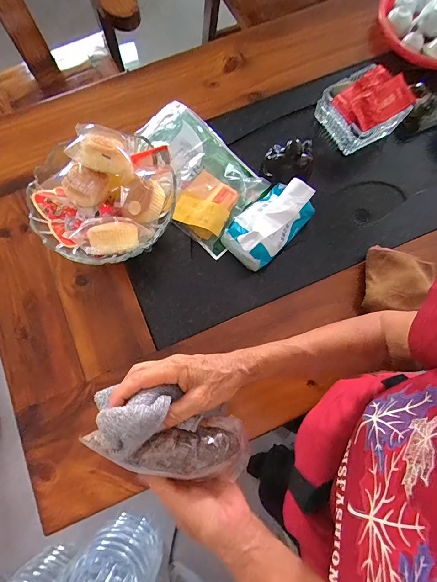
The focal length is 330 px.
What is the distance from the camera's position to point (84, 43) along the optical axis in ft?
3.521

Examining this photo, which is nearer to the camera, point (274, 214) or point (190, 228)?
point (274, 214)

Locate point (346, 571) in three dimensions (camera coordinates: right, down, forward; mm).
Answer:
(112, 245, 286)

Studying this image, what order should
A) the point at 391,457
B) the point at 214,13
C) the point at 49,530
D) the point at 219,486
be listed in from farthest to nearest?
the point at 214,13
the point at 49,530
the point at 219,486
the point at 391,457

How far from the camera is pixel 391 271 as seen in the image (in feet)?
1.809

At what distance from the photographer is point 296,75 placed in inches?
34.41

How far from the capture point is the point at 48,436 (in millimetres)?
516

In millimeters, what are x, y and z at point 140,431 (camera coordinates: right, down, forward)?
(-69, 124, 287)

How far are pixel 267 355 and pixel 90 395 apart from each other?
342 mm

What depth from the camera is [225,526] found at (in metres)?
0.324

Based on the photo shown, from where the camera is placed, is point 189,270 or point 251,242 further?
point 189,270

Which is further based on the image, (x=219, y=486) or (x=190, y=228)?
(x=190, y=228)

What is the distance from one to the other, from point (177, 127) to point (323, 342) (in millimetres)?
485

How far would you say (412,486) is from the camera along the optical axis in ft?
0.795

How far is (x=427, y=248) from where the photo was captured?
23.02 inches

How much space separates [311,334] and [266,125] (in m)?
0.516

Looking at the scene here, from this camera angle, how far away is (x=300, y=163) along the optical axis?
1.906 feet

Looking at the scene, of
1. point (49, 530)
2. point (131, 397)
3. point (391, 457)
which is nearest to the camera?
point (391, 457)

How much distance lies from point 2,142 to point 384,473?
2.577ft

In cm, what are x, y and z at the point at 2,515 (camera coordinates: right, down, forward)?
(-75.1, 77.9, 113.4)

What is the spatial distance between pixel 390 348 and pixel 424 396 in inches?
3.31

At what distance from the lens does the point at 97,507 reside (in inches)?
19.41

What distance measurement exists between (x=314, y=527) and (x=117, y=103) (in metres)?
0.820
